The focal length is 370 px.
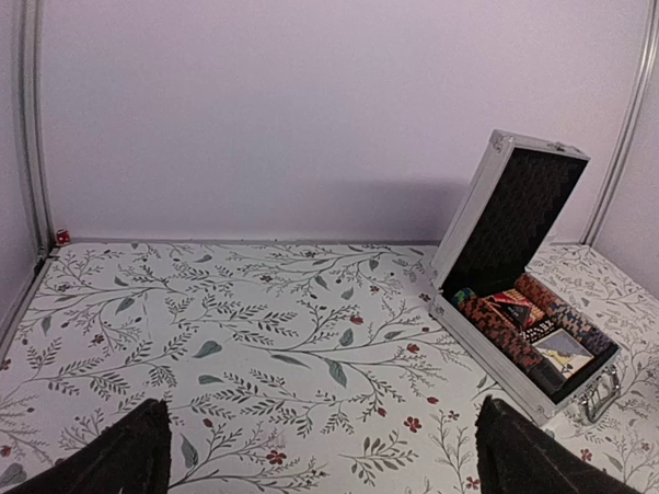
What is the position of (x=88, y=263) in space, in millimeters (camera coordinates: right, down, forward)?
(-317, 24, 420)

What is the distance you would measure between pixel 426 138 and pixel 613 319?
18.05 inches

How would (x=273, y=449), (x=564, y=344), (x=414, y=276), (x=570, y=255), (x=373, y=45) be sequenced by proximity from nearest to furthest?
(x=273, y=449)
(x=564, y=344)
(x=373, y=45)
(x=414, y=276)
(x=570, y=255)

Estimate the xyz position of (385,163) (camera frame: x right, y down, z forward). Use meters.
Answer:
(0.089, -0.131, 0.574)

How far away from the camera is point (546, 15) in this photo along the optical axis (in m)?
0.502

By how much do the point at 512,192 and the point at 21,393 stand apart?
54.0 centimetres

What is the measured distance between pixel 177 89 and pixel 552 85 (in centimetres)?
65.3

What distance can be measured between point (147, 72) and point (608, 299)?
2.796ft

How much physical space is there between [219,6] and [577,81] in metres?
0.676

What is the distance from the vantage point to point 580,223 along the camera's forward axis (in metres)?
0.811

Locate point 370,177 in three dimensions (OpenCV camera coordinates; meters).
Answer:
(0.065, -0.109, 0.581)

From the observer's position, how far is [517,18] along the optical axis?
19.49 inches

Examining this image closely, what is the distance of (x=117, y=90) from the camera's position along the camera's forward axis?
40.9 cm

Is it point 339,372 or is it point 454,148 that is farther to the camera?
point 454,148

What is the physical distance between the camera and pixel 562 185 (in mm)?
429

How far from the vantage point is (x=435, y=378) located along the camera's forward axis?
36.6 centimetres

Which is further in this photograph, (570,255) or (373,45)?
(570,255)

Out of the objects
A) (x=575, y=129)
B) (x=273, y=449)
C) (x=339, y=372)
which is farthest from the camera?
(x=575, y=129)

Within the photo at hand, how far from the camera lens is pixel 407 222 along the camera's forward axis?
2.113ft

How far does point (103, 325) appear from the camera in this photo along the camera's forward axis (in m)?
0.341

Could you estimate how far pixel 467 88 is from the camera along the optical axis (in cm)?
54.3

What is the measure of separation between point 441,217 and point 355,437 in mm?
466

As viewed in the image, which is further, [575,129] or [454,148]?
[575,129]
